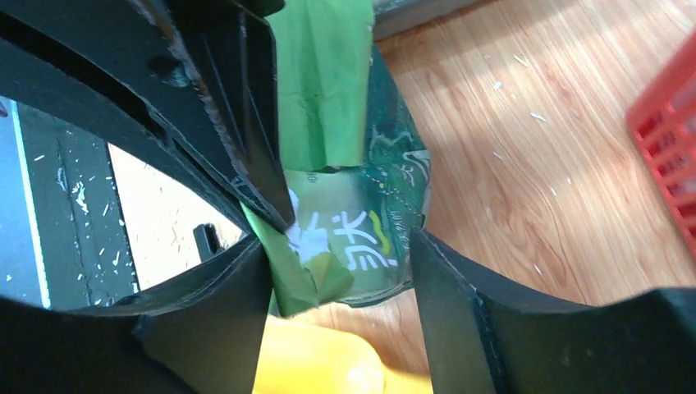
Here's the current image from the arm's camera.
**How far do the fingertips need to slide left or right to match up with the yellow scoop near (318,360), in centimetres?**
left 1.5 centimetres

